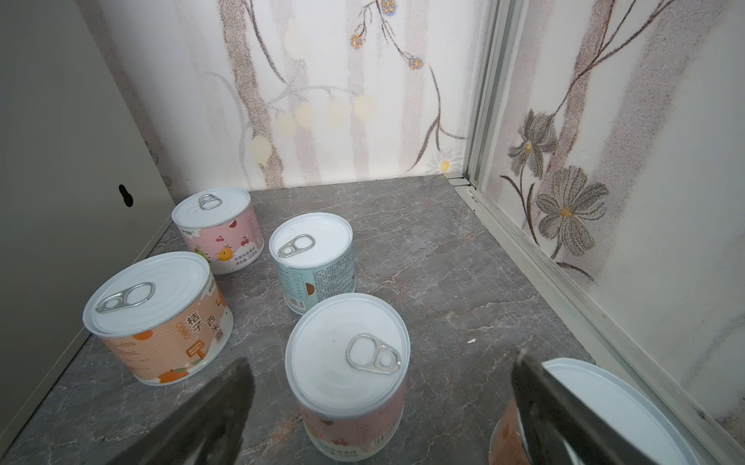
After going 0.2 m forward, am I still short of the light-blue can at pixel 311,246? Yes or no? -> No.
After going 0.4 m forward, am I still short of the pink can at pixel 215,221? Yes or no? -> No.
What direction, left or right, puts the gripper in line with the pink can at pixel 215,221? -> Left.
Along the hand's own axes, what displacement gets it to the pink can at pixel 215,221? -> 0.166 m left; 0.031 m down; 0.179 m forward.
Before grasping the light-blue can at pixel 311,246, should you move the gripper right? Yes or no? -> No.
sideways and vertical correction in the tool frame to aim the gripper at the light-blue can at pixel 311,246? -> 0.061 m left; 0.036 m down.
